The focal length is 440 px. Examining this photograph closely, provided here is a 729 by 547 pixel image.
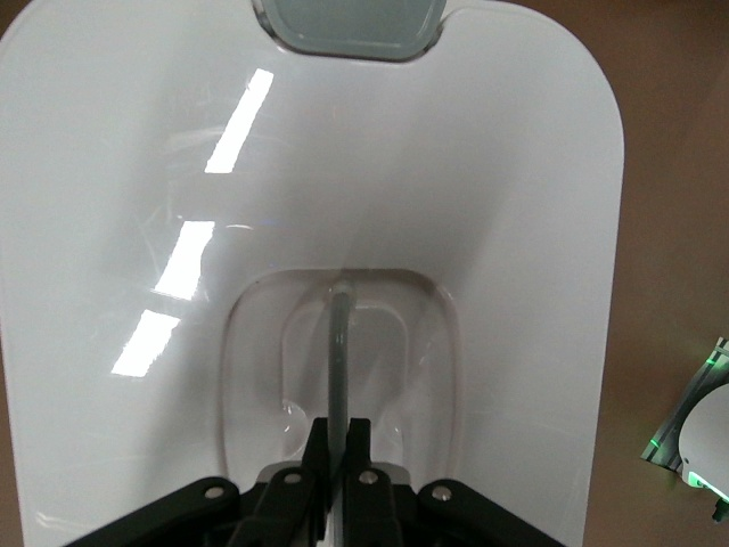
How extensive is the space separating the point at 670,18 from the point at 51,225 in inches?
21.45

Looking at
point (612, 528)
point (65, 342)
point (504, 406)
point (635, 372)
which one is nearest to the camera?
point (65, 342)

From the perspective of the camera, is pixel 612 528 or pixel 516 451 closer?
pixel 516 451

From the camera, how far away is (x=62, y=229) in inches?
6.36

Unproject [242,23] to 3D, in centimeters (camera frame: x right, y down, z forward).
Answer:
(-4.6, -9.3, 15.9)

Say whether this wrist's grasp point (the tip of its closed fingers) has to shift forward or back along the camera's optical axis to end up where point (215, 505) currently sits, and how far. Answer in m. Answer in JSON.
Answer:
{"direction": "back", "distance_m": 0.059}

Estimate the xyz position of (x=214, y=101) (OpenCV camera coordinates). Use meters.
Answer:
(-0.058, -0.067, 0.166)

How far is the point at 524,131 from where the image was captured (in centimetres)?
18.0

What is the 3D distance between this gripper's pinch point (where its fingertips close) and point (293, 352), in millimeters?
48

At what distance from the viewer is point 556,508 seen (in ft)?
0.716

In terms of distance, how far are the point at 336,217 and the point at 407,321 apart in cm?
5.7

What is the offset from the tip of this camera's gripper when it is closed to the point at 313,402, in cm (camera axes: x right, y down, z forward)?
(-1.4, -0.7, 3.1)

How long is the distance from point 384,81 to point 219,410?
0.506 feet

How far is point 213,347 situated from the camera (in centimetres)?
18.9

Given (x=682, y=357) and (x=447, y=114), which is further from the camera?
(x=682, y=357)

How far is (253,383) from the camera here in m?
0.195

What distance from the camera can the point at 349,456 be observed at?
0.436ft

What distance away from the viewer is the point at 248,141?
0.566 feet

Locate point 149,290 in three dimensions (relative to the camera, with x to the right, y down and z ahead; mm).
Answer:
(-88, 5, 177)

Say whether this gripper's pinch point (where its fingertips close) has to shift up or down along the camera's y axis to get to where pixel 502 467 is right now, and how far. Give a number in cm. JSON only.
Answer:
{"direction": "down", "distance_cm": 2.9}

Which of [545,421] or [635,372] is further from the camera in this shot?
[635,372]

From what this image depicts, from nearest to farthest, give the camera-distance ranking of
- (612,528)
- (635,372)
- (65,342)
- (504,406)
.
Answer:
1. (65,342)
2. (504,406)
3. (635,372)
4. (612,528)

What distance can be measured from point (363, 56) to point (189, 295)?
118 mm

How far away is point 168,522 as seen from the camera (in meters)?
0.097

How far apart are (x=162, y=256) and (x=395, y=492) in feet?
0.413

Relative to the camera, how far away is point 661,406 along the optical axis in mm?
570

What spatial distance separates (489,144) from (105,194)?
0.497 ft
